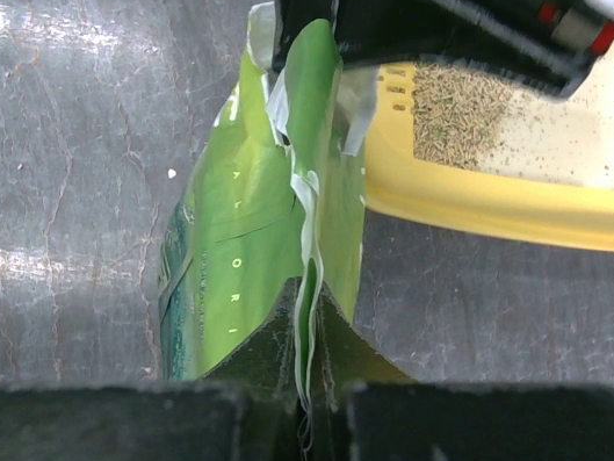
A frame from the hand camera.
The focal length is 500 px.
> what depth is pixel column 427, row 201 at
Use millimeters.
342 millimetres.
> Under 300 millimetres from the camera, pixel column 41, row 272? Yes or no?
No.
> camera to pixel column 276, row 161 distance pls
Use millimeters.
193 millimetres.
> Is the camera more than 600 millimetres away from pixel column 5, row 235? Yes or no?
No.
